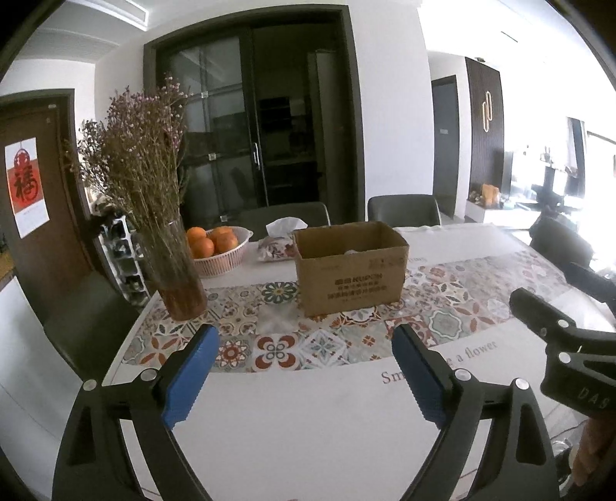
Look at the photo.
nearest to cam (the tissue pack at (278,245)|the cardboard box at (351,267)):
The cardboard box.
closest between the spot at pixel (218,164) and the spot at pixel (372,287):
The spot at pixel (372,287).
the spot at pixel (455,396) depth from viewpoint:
2.4 inches.
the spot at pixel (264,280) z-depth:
26.1 inches.
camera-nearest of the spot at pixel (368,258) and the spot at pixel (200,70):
The spot at pixel (368,258).
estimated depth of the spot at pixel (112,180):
12.9 inches.
